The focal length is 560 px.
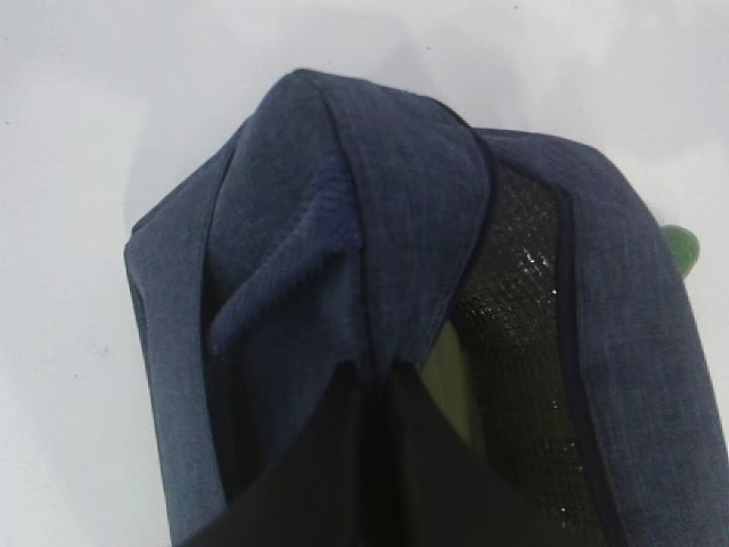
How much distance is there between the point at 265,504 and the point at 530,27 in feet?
1.297

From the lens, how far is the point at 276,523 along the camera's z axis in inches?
2.55

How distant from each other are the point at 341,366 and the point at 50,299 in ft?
0.733

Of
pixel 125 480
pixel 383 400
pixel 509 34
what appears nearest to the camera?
pixel 383 400

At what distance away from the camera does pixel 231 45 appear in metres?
0.329

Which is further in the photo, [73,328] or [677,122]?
[677,122]

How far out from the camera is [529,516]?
0.219ft

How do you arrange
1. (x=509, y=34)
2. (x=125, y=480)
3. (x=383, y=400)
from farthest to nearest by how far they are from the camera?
(x=509, y=34) > (x=125, y=480) > (x=383, y=400)

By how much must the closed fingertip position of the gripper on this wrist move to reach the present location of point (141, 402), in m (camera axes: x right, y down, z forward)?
(-0.115, 0.039, 0.163)

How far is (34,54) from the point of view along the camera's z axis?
29.7cm

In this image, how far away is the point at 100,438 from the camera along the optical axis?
274mm

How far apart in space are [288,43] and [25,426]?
0.248 metres

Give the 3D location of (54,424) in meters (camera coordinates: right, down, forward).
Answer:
(-0.148, 0.081, 0.270)

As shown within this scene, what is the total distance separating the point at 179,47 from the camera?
1.049 feet

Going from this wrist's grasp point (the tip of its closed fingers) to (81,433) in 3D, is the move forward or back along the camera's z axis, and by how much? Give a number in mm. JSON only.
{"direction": "forward", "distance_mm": 152}

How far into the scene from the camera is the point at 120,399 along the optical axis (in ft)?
0.918

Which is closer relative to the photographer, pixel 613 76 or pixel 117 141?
pixel 117 141

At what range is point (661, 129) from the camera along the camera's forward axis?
1.350ft

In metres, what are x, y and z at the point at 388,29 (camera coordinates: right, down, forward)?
(0.015, -0.145, 0.361)

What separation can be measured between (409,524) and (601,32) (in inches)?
16.80

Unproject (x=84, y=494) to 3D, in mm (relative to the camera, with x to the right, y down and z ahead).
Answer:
(-133, 113, 268)

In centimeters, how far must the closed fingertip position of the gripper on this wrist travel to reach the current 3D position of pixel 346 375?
1.8

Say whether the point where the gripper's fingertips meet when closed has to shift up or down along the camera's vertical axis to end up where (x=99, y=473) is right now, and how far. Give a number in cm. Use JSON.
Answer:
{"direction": "down", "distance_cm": 7.0}

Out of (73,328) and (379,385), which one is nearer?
(379,385)

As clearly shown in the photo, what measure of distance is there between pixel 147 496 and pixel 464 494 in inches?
9.91

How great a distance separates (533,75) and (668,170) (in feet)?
0.399

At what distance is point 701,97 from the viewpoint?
0.428m
